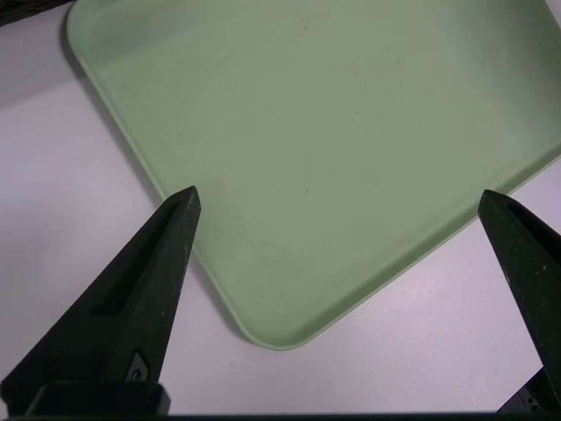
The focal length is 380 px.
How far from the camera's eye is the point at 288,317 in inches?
10.22

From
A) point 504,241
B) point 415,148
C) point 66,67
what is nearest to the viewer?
point 504,241

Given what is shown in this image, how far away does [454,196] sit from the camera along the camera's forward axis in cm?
29.8

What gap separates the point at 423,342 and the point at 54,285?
0.840 feet

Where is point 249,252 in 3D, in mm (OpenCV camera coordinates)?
(-20, 29, 261)

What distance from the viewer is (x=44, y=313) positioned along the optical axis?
0.779 feet

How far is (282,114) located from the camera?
28.0 centimetres

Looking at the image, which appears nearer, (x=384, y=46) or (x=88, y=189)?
(x=88, y=189)

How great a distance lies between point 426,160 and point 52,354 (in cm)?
28.5

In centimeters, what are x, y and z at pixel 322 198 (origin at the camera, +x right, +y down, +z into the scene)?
(3.1, -0.9, 27.6)

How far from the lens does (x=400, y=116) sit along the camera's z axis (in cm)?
29.8

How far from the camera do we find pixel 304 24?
0.29 m

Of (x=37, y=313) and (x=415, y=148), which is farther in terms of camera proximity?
(x=415, y=148)

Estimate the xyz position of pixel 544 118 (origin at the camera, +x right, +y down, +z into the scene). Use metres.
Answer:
(0.244, -0.085, 0.327)

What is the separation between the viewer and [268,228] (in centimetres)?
26.6

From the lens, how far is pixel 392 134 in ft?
0.97

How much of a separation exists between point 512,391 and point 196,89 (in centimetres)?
33.9

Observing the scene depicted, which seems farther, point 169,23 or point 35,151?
point 169,23

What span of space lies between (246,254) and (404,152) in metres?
0.15

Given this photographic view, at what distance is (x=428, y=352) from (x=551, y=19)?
338 mm

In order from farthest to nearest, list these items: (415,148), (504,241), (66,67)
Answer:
1. (415,148)
2. (66,67)
3. (504,241)

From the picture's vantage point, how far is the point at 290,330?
25.9 cm

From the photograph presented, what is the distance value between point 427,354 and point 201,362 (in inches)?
6.54
